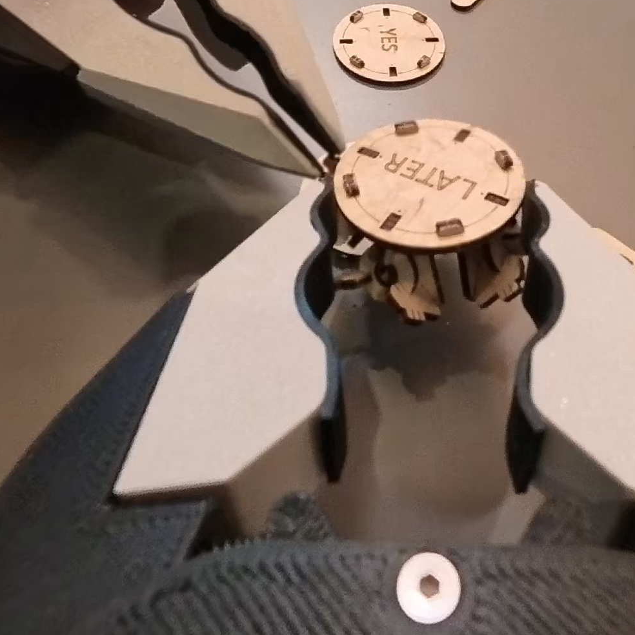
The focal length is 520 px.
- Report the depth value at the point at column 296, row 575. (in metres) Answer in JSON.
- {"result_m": 0.057}
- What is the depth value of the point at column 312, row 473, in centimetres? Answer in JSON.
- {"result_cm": 7.9}
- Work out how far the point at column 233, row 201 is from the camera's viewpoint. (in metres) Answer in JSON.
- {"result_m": 0.207}
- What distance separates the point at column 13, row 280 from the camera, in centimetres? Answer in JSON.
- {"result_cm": 20.5}
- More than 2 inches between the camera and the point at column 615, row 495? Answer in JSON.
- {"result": true}
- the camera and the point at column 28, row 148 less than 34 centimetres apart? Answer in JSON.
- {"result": true}
